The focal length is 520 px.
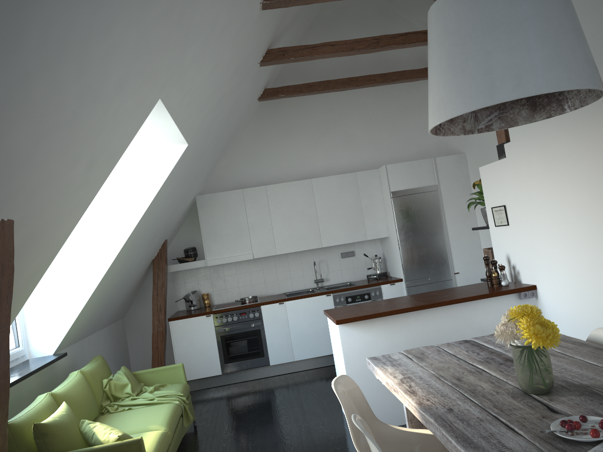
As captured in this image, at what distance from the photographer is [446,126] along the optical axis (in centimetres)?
247

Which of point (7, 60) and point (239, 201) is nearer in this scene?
point (7, 60)

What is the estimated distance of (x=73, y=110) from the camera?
2275mm

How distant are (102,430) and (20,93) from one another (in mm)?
2135

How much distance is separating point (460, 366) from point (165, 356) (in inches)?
199

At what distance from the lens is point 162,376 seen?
16.3ft

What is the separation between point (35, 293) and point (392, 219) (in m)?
4.08

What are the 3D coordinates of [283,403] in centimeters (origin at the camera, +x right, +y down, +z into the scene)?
(-18, 178, 523)

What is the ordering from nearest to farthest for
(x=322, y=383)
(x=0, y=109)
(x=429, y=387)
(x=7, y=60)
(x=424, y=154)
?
(x=7, y=60), (x=0, y=109), (x=429, y=387), (x=322, y=383), (x=424, y=154)

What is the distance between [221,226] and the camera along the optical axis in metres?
6.65

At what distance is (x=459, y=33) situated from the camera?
6.63ft

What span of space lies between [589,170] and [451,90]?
73.8 inches

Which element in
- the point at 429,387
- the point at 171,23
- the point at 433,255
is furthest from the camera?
the point at 433,255

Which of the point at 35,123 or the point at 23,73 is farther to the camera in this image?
the point at 35,123

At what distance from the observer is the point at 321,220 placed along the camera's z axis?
22.2 feet

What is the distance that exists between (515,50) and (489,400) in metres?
1.40

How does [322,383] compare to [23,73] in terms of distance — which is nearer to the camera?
[23,73]

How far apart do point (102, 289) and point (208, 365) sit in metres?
1.99

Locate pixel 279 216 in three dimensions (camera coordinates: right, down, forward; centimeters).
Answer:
(-28, -12, 672)

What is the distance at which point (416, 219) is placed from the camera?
6563 mm

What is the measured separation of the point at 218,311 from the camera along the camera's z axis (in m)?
6.32

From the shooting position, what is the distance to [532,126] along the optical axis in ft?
13.0

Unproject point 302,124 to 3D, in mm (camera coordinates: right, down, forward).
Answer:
(12, -1415, 7274)
